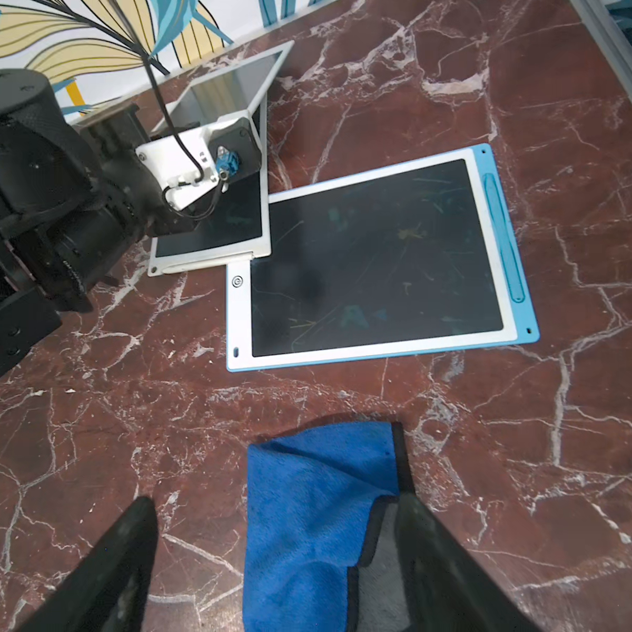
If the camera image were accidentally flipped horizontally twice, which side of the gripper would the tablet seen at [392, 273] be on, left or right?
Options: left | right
right
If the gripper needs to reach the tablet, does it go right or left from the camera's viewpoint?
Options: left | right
right
